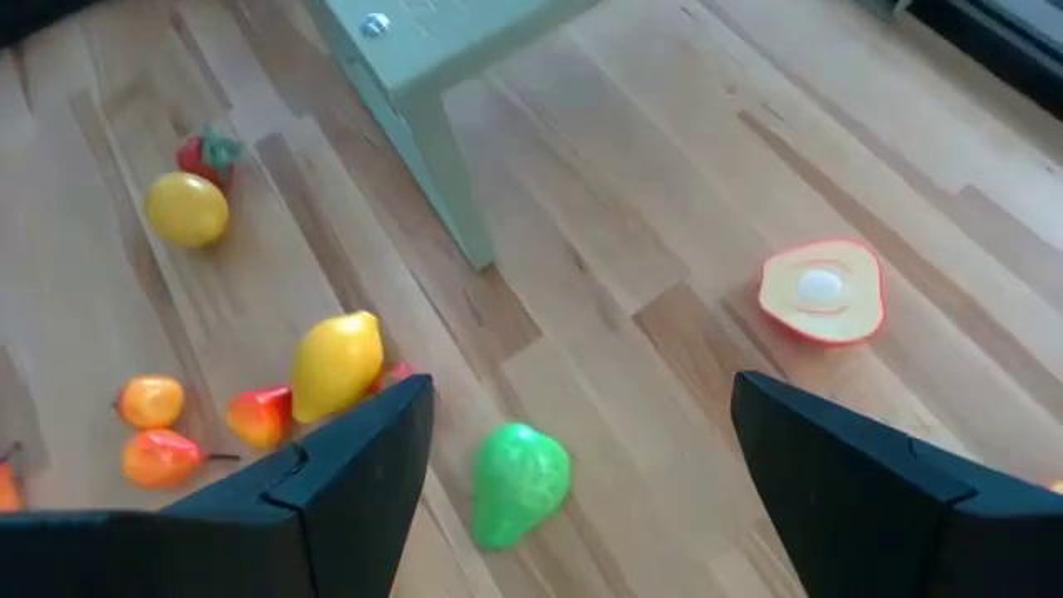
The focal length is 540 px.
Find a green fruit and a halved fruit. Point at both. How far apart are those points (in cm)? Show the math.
Green fruit: at (519, 482), depth ~ 25.2 cm
Halved fruit: at (821, 291), depth ~ 26.2 cm
Offset across the image ~ 17.2 cm
Depth offset = 26.2 - 25.2 = 1.0 cm
Distance = sqrt(offset across the image**2 + depth offset**2) = sqrt(17.2**2 + 1.0**2) = 17.2 cm
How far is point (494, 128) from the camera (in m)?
0.351
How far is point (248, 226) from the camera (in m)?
0.343
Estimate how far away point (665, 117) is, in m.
0.341
